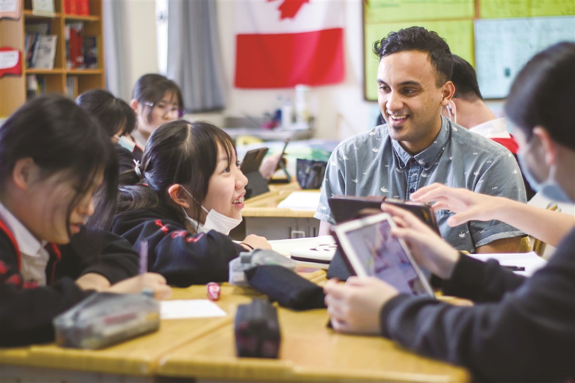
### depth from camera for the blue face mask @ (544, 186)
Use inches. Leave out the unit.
65.6

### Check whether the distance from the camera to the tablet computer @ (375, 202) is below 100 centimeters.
No

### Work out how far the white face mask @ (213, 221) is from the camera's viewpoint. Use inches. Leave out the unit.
95.0

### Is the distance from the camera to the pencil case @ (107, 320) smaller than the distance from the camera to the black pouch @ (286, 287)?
Yes

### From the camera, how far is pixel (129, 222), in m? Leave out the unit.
2.266

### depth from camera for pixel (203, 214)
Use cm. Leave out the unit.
241.2

